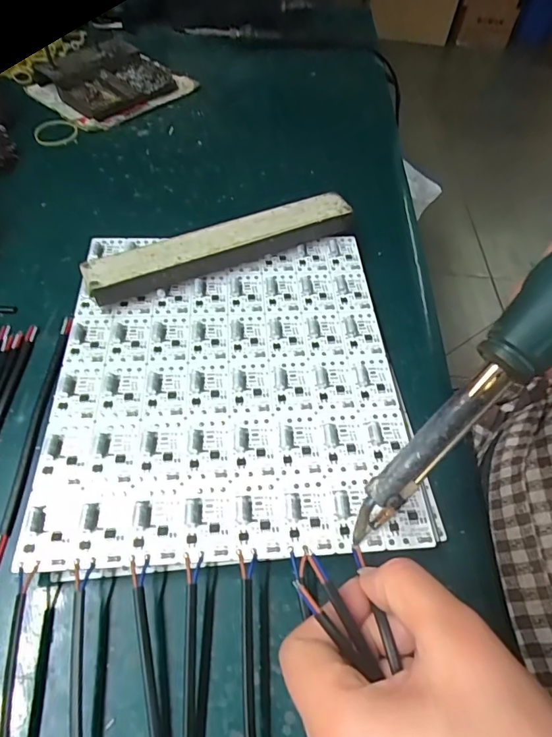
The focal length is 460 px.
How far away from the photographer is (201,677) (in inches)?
8.25

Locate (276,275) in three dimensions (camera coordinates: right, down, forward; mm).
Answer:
(1, -69, 343)

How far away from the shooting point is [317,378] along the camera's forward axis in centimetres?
29.1

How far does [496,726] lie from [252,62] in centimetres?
70.4

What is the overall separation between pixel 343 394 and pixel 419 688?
0.520 feet

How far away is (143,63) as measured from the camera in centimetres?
55.3

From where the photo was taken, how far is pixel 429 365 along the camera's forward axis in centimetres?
32.1

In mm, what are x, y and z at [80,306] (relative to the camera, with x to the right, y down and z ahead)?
(-133, -43, 316)

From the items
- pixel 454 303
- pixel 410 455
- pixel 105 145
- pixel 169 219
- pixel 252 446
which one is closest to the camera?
pixel 410 455

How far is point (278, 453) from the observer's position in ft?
0.85

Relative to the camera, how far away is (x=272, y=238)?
337mm

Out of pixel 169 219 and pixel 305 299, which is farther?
pixel 169 219

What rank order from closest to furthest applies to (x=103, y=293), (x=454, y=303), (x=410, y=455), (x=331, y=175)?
(x=410, y=455) < (x=103, y=293) < (x=331, y=175) < (x=454, y=303)

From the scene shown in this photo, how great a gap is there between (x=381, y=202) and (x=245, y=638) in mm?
770

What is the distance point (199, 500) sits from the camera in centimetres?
24.2

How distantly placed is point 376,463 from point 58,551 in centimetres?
16.9

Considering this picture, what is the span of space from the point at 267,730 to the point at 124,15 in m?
0.78

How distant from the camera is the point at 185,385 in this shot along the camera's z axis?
284mm

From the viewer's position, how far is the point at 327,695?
0.522 ft

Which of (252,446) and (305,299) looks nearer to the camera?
(252,446)

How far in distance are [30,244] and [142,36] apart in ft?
1.44

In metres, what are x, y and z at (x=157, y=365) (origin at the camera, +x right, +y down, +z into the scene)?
(-0.075, -0.002, 0.292)

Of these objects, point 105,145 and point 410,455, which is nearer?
point 410,455
